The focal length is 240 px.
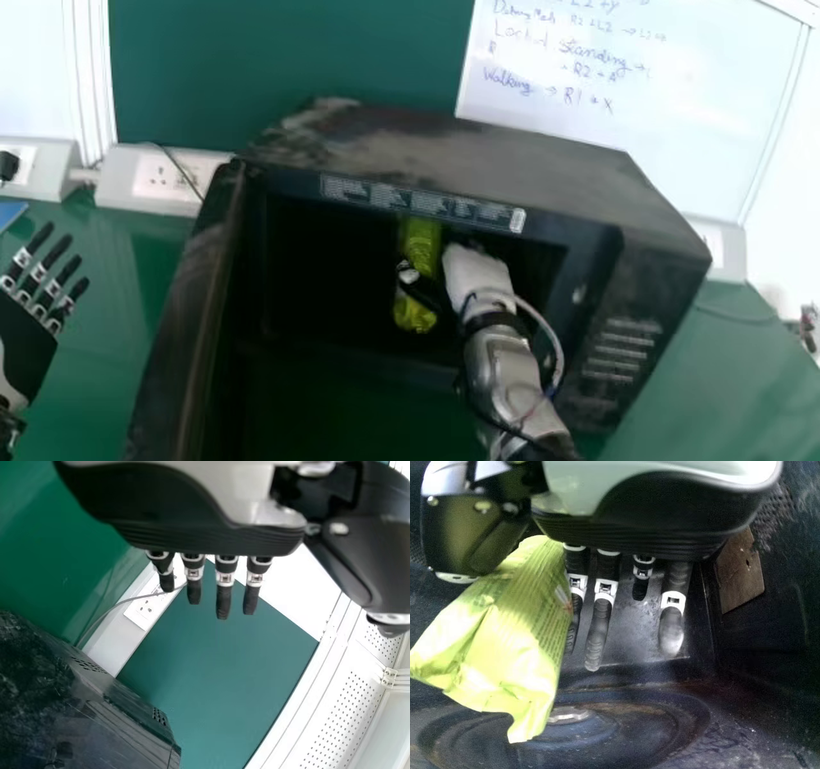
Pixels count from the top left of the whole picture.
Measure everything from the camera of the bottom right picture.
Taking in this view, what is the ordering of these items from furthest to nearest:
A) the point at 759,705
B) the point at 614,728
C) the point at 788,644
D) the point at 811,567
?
1. the point at 614,728
2. the point at 759,705
3. the point at 788,644
4. the point at 811,567

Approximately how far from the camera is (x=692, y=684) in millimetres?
261

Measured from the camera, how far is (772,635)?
0.13 metres

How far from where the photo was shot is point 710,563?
0.27m

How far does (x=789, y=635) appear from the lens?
0.10 m

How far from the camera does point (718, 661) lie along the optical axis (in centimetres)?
27.9

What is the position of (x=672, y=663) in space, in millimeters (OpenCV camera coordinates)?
(68, 90, 316)

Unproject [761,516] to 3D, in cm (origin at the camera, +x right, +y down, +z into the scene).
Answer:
(8.2, -4.9, 11.9)

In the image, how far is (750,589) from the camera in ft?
0.51

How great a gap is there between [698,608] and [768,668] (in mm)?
186

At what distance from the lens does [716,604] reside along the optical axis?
0.26m

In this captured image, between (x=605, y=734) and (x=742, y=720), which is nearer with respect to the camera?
(x=742, y=720)

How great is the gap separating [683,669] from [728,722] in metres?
0.19

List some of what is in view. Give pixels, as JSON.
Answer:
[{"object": "biscuit packet", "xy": [499, 647]}]

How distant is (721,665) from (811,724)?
203 mm

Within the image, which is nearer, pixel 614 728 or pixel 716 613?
pixel 614 728

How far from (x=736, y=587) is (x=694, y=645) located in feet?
0.48

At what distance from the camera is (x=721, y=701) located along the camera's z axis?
16.4cm
